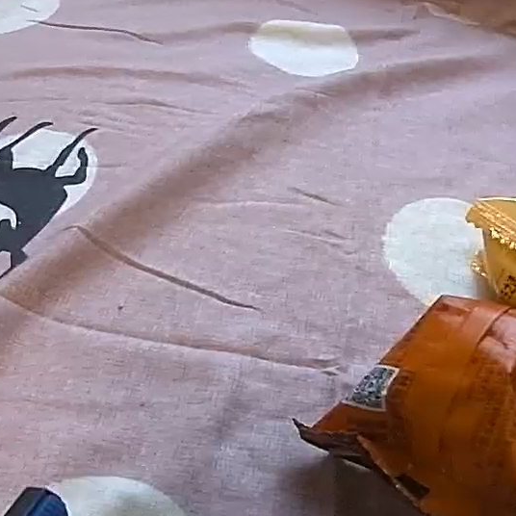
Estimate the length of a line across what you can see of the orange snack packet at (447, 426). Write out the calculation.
Physical span ≈ 5.9 cm
Edge pixels: (409, 497), (513, 309)
Apparent span = sqrt((513 - 409)^2 + (497 - 309)^2) = 215 px
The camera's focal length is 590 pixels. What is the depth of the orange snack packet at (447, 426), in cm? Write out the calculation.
Depth = focal length * physical span / apparent span = 590 * 5.9 / 215 = 16.2 cm
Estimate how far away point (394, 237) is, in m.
0.25
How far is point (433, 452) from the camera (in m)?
0.15
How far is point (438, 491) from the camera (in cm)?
15.2
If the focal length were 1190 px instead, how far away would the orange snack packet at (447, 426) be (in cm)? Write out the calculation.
Depth = focal length * physical span / apparent span = 1190 * 5.9 / 215 = 32.7 cm
